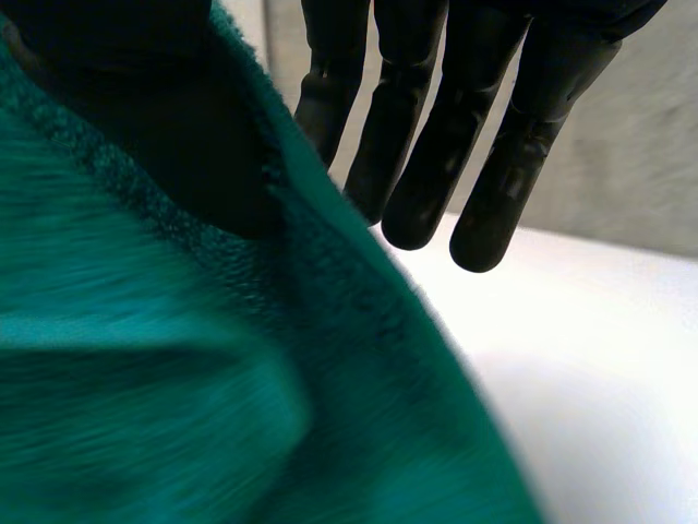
sensor-to-surface at <275, 78> distance:
0.851 m.
distance the surface at <495, 281> to the surface at <432, 298>:
0.077 m.
the surface at <670, 308> / the surface at <682, 233> distance:
0.164 m.
the surface at <682, 233>/the surface at <670, 308> closer to camera:
The surface at <670, 308>.
the surface at <432, 298> z distance from camera:
0.385 m.
closest to lens, the surface at <659, 243> or the surface at <495, 281>:
The surface at <495, 281>.
the surface at <275, 78> to the surface at <586, 165> dist:
0.598 m.
depth to the surface at <586, 165>:
0.514 m.
